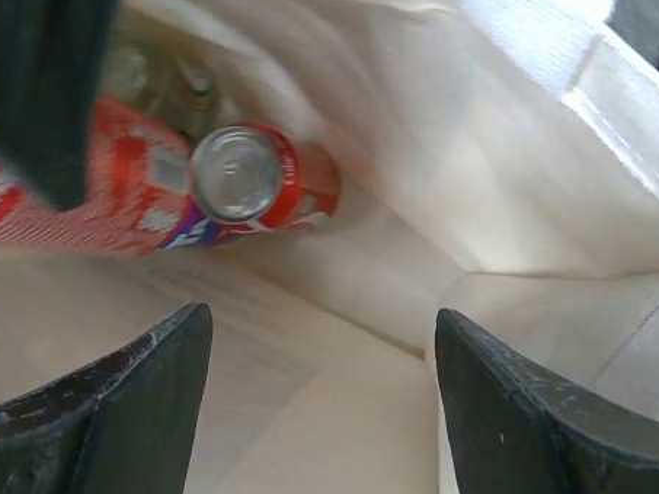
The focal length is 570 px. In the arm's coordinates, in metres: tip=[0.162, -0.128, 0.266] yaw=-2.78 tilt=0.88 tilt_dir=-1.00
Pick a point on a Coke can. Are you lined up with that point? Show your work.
Coke can: at (259, 182)
Where the gripper would land if it went straight down: (429, 267)
Gap right in the picture ~ -0.081 m
Gap up in the picture ~ 0.052 m
Picture right, in the arm's axes = (cos(yaw), sin(yaw)) = (cos(-2.78), sin(-2.78)) = (-0.935, -0.354)
Picture up, in the arm's axes = (-sin(yaw), cos(yaw)) = (0.354, -0.935)
Move = gap right * picture right + gap up * picture up = -0.081 * (-0.935, -0.354) + 0.052 * (0.354, -0.935) = (0.094, -0.020) m
New position = tip + move = (0.162, -0.128) + (0.094, -0.020) = (0.256, -0.148) m
Length of the move = sqrt(0.094**2 + (-0.020)**2) = 0.096 m
Lined up (within 0.02 m)? 0.096 >= 0.02, so no
